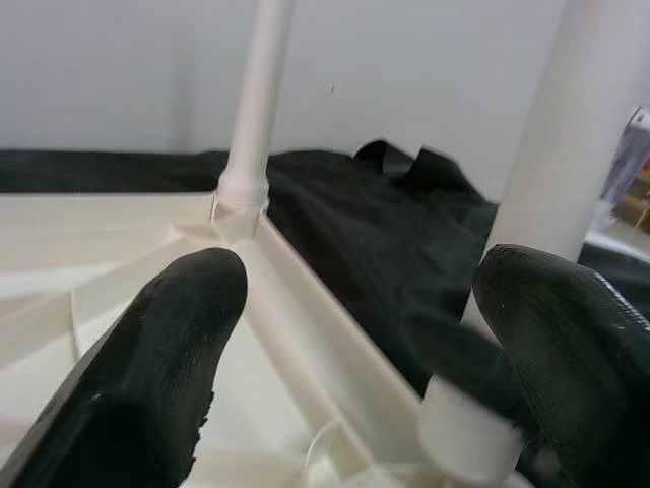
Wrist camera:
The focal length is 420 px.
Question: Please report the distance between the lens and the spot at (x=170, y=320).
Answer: Measured from the camera, the spot at (x=170, y=320) is 66mm away.

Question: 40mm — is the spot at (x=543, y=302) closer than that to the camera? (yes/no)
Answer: No.

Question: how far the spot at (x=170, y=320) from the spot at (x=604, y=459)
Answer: The vector from the spot at (x=170, y=320) to the spot at (x=604, y=459) has a length of 72mm.

